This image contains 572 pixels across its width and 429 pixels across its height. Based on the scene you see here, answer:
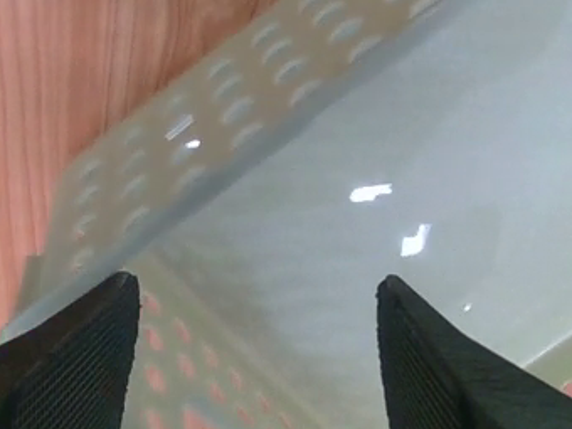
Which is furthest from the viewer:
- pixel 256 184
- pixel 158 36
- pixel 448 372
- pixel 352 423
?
pixel 352 423

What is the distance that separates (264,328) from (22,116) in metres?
0.11

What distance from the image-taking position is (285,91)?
152 mm

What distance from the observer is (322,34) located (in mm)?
164

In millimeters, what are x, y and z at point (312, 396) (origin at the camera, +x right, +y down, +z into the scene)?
(10, 70, 281)

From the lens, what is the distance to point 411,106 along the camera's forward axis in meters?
0.23

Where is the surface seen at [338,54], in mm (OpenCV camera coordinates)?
(11, -34, 151)

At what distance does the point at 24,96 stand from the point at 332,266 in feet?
0.38

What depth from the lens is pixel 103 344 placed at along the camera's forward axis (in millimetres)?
121

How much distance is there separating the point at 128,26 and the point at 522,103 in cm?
12.9

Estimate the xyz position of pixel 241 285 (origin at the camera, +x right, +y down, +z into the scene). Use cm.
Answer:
(-1.5, 2.4, 24.8)

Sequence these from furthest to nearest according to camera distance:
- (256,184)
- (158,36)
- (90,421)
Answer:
(256,184) > (158,36) > (90,421)

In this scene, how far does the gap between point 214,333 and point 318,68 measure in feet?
0.42

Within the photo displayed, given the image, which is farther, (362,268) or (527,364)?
(527,364)

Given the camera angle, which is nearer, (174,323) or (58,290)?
(58,290)

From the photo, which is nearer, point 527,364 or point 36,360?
point 36,360

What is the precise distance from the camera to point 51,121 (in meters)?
0.21

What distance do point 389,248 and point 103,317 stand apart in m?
0.15

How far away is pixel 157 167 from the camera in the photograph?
16.3cm

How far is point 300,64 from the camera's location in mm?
158

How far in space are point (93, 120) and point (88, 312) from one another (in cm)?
10.7

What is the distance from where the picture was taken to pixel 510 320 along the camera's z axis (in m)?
0.29

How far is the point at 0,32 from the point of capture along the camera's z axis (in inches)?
7.55
